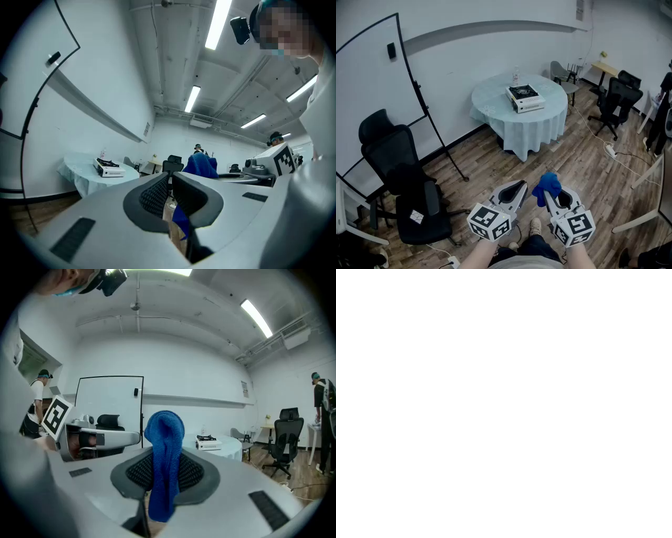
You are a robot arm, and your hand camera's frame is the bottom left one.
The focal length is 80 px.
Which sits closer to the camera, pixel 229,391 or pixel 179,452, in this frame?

pixel 179,452

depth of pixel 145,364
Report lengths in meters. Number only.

1.34

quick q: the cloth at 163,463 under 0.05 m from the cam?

No

